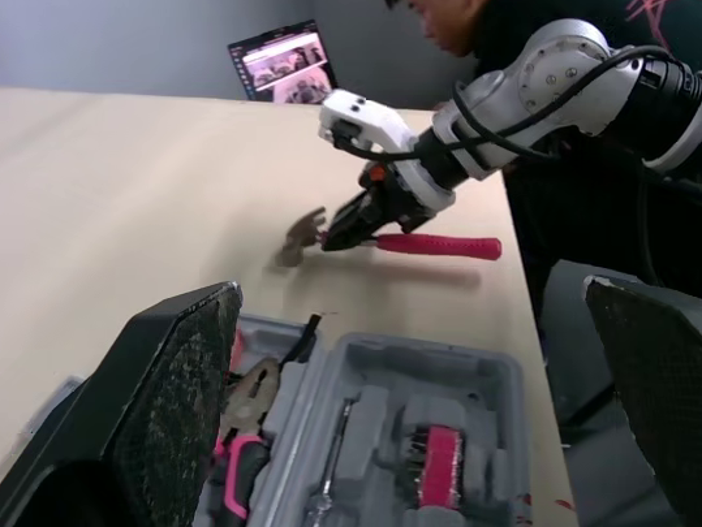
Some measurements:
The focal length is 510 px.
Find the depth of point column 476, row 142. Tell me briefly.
Around 0.320 m.
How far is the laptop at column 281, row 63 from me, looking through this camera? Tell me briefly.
Estimated at 1.119 m.
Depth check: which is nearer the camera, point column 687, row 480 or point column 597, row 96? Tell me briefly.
Point column 687, row 480 is nearer the lens.
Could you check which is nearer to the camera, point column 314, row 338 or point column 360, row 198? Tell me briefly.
That would be point column 314, row 338.
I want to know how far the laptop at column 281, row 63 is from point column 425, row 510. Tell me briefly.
They're about 1.063 m apart.
